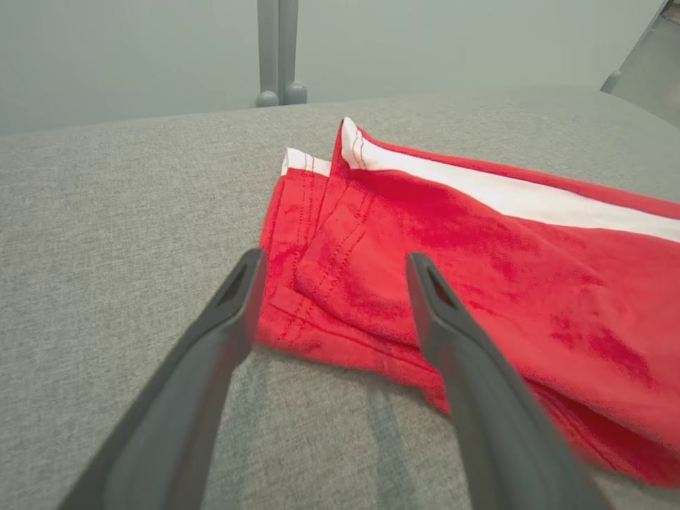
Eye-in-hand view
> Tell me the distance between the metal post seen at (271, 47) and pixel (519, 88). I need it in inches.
13.8 inches.
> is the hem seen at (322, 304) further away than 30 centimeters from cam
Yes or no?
No.
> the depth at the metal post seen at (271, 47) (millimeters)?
506 millimeters.
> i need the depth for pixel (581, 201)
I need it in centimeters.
20.8 centimeters.
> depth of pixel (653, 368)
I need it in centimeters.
12.9 centimeters.
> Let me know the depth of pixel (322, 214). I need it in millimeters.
179 millimeters.
